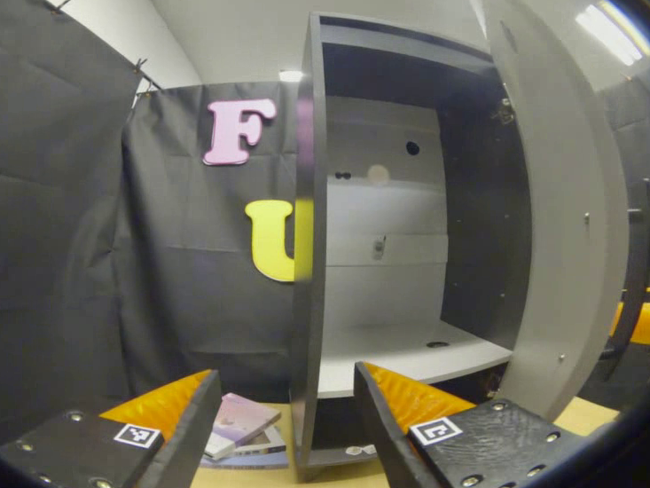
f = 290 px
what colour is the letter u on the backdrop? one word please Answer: yellow
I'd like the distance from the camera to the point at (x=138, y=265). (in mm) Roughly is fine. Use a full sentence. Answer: The depth of the point at (x=138, y=265) is 853 millimetres.
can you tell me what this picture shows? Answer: a gripper with orange-lined fingers is in front of an open, empty-looking cabinet, with some books or booklets beside it and big letters on a dark cloth behind.
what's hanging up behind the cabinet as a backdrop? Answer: there's a dark, creased cloth or sheet hung up behind it.
